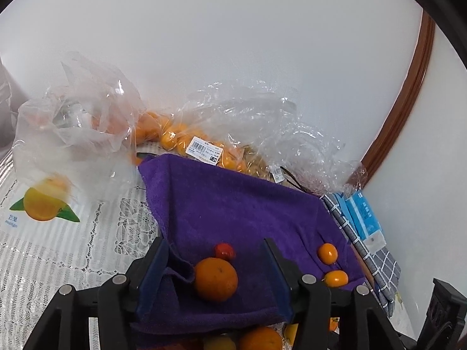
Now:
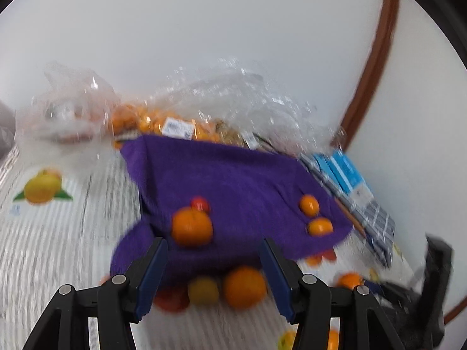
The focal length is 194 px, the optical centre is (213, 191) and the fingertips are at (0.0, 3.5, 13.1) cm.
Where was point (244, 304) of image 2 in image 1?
out of view
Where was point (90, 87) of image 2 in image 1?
[115, 92]
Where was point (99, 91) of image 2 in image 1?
[124, 97]
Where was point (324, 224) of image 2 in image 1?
[341, 276]
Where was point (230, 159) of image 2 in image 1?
[255, 193]
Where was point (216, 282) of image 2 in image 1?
[234, 341]
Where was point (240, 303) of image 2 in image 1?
out of view
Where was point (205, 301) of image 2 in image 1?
out of view
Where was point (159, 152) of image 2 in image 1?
[183, 177]
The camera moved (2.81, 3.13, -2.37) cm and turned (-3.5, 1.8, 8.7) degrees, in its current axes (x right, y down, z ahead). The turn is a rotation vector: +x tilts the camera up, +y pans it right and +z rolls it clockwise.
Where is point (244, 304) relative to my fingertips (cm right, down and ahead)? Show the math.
Same point in image 1: out of view, so can't triangulate
Depth by eye ≈ 14.6 cm
Right of the camera ≈ 2.6 cm
Down from the camera ≈ 9.8 cm
From the fingertips = (right, down, depth) - fingertips = (2.6, 9.8, 14.6) - (0.0, 3.5, 13.1) = (2.6, 6.3, 1.5) cm
Would closing now pinch that exact spot? no
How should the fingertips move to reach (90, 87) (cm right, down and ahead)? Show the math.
Same point in image 1: (115, 92)
Lens distortion: too large to triangulate
Depth by eye ≈ 17.0 cm
Right of the camera ≈ -14.5 cm
Down from the camera ≈ -12.2 cm
From the fingertips = (right, down, depth) - fingertips = (-14.5, -12.2, 17.0) - (0.0, 3.5, 13.1) = (-14.5, -15.7, 3.9) cm
Would closing now pinch that exact spot? no
